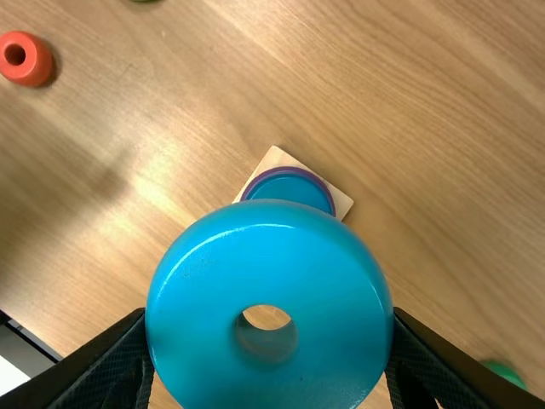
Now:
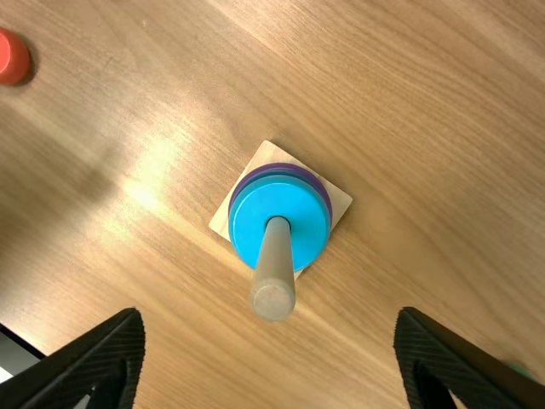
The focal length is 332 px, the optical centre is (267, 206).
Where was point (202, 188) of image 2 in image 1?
[212, 189]
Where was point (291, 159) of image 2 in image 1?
[297, 163]
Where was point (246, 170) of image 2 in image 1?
[255, 173]
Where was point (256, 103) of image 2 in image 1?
[266, 111]
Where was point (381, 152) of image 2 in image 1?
[381, 159]
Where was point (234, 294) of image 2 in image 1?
hidden
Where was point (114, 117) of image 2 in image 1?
[131, 120]
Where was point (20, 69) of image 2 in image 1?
[44, 72]
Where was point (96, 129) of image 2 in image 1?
[113, 131]
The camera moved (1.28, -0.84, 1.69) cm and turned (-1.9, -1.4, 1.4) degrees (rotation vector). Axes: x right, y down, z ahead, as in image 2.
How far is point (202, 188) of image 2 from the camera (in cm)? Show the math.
In image 1: (212, 189)
Lens distortion: small
With the camera's turn undone = (212, 189) rotated by (1.9, 1.4, -1.4) degrees = (220, 179)
Shift in x = 220 - 202 = 18 px
Pixels from centre = 220 - 267 = -47 px
Depth = (focal length * move right - pixels from centre * move ahead) / shift = (332 * 1.28 - (-47) * 1.69) / 18 = (424.96 - (-79.43)) / 18 = 504.39 / 18 = 28.0 cm
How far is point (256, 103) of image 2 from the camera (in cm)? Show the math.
In image 1: (266, 111)
Lens distortion: small
With the camera's turn undone = (266, 111) rotated by (1.9, 1.4, -1.4) degrees = (272, 99)
Shift in x = 272 - 256 = 16 px
Pixels from centre = 272 - 267 = 5 px
Depth = (focal length * move right - pixels from centre * move ahead) / shift = (332 * 1.28 - 5 * 1.69) / 16 = (424.96 - 8.45) / 16 = 416.51 / 16 = 26.0 cm
